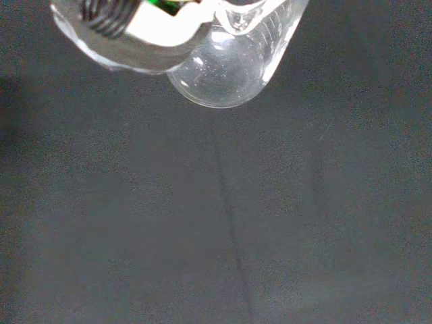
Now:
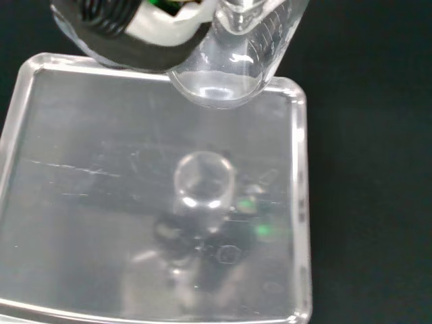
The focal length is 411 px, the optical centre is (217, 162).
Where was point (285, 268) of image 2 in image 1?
out of view
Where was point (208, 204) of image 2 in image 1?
out of view
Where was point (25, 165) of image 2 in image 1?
out of view
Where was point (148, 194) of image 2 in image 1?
out of view
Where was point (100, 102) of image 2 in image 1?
out of view
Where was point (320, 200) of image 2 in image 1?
out of view
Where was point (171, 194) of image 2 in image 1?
out of view
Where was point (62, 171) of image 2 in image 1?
out of view
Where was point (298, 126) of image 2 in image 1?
out of view
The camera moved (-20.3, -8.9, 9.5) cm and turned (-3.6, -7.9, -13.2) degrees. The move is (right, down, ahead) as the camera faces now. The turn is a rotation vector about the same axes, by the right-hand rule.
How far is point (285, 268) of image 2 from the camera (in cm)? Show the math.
Match in image 1: out of view, so can't triangulate
Depth: about 23.9 cm
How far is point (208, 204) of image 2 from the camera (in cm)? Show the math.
Match in image 1: out of view, so can't triangulate
Depth: about 25.0 cm
